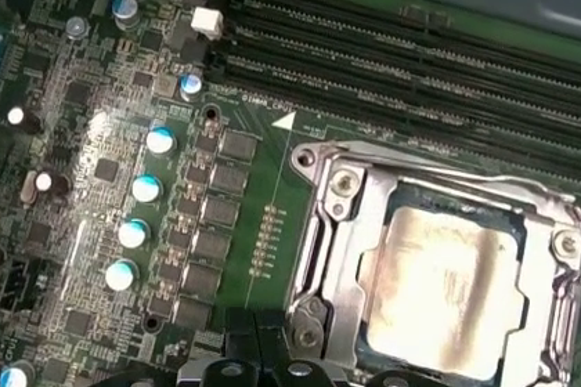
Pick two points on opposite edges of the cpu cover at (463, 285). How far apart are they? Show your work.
True size ≈ 8.4 cm
Endpoints: (301, 249), (579, 312)
Size in pixels = √((579 - 301)² + (312 - 249)²) = 285 px
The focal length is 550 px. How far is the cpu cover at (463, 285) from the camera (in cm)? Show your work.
Distance = focal length · true size / size in pixels = 550 · 8.4 / 285 = 16.2 cm
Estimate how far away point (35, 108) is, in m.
0.17
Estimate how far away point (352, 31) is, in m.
0.18
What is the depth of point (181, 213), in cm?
16.8
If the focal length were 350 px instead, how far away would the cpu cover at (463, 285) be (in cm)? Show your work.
Distance = focal length · true size / size in pixels = 350 · 8.4 / 285 = 10.3 cm
